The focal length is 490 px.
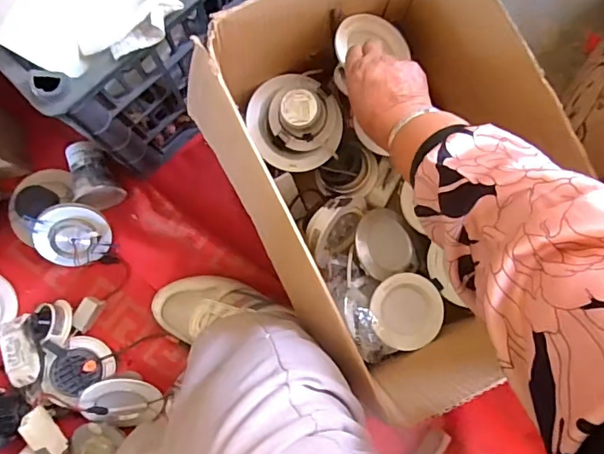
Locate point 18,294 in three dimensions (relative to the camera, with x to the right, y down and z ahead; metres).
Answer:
(-0.379, 0.092, 0.665)

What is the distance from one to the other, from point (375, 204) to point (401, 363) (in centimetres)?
21.6

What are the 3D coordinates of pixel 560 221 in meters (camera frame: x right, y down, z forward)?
(0.139, -0.002, 0.259)

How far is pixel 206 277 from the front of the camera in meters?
0.644

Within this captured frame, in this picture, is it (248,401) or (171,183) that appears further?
(171,183)

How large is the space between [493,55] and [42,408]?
0.665m

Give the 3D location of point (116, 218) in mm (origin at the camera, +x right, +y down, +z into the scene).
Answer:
(-252, -9, 678)

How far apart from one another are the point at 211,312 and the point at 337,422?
35.5 centimetres

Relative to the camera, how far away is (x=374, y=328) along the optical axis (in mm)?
576

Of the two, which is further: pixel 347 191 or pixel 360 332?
pixel 347 191

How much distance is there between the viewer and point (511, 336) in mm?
271

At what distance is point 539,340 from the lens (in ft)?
0.772

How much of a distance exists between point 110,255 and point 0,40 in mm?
330

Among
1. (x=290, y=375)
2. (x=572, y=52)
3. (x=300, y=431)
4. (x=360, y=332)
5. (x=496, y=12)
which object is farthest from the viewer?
(x=572, y=52)

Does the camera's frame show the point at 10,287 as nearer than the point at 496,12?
No

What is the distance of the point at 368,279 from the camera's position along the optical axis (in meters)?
0.612

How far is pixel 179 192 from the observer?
0.665 m

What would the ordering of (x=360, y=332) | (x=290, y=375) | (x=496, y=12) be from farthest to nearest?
(x=360, y=332), (x=496, y=12), (x=290, y=375)

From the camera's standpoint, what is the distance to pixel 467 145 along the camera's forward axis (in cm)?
38.1

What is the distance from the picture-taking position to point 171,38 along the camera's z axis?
1.571 ft

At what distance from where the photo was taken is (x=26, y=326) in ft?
2.020

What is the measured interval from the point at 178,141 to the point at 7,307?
1.028ft

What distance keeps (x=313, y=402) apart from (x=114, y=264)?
467 millimetres
